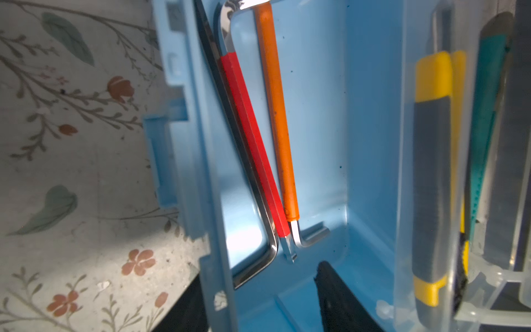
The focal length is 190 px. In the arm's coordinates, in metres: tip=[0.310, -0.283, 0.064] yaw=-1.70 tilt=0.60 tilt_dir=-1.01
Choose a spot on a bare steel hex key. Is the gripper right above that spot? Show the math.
Bare steel hex key: pixel (268, 226)
Spot straight below the gripper: (231, 233)
Gap right in the image ~ 0.030 m
Gap up in the image ~ 0.000 m
Image right, in the arm's axes = (cos(yaw), sin(yaw)) = (cos(-1.70), sin(-1.70)) = (-0.129, -0.992)
Image up, in the arm's axes = (-sin(yaw), cos(yaw)) = (0.992, -0.129)
Move = gap right * image right + gap up * image up = 0.030 * (-0.129, -0.992) + 0.000 * (0.992, -0.129) = (-0.004, -0.030) m
Target = tip + move = (0.310, -0.283) + (-0.004, -0.030) = (0.306, -0.313) m
Distance to move = sqrt((-0.004)**2 + (-0.030)**2) = 0.030 m
Lined up (within 0.02 m)? 0.030 >= 0.02, so no
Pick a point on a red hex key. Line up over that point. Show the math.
Red hex key: pixel (252, 142)
Spot straight below the gripper: (231, 233)
Gap right in the image ~ 0.013 m
Gap up in the image ~ 0.062 m
Image right, in the arm's axes = (cos(yaw), sin(yaw)) = (cos(-1.70), sin(-1.70)) = (-0.129, -0.992)
Image up, in the arm's axes = (-sin(yaw), cos(yaw)) = (0.992, -0.129)
Move = gap right * image right + gap up * image up = 0.013 * (-0.129, -0.992) + 0.062 * (0.992, -0.129) = (0.060, -0.021) m
Target = tip + move = (0.310, -0.283) + (0.060, -0.021) = (0.370, -0.304) m
Distance to move = sqrt(0.060**2 + (-0.021)**2) = 0.064 m
Already lined up (within 0.02 m)? 0.064 >= 0.02, so no
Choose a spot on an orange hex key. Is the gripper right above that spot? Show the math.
Orange hex key: pixel (280, 129)
Spot straight below the gripper: (231, 233)
Gap right in the image ~ 0.036 m
Gap up in the image ~ 0.072 m
Image right, in the arm's axes = (cos(yaw), sin(yaw)) = (cos(-1.70), sin(-1.70)) = (-0.129, -0.992)
Image up, in the arm's axes = (-sin(yaw), cos(yaw)) = (0.992, -0.129)
Move = gap right * image right + gap up * image up = 0.036 * (-0.129, -0.992) + 0.072 * (0.992, -0.129) = (0.067, -0.045) m
Target = tip + move = (0.310, -0.283) + (0.067, -0.045) = (0.377, -0.328) m
Distance to move = sqrt(0.067**2 + (-0.045)**2) = 0.081 m
Lined up (within 0.02 m)? 0.081 >= 0.02, so no
